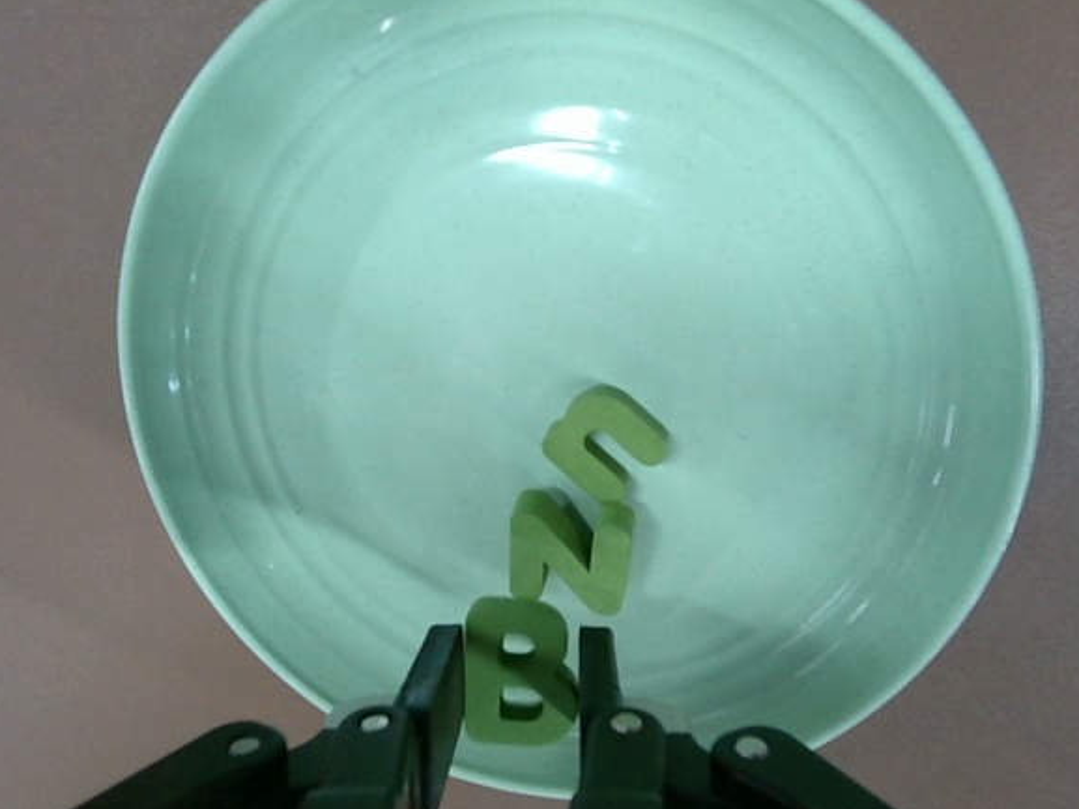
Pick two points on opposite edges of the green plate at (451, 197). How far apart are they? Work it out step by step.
Physical span ≈ 19.3 cm
Edge pixels: (122, 354), (1038, 354)
Apparent span = 1038 - 122 = 916 px
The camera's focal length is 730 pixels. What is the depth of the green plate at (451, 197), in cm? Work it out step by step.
Depth = focal length · physical span / apparent span = 730 · 19.3 / 916 = 15.4 cm
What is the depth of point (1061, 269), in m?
0.15
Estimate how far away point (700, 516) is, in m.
0.18
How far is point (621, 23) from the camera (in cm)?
14.2
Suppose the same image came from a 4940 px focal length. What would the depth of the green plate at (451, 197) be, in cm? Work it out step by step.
Depth = focal length · physical span / apparent span = 4940 · 19.3 / 916 = 104.1 cm
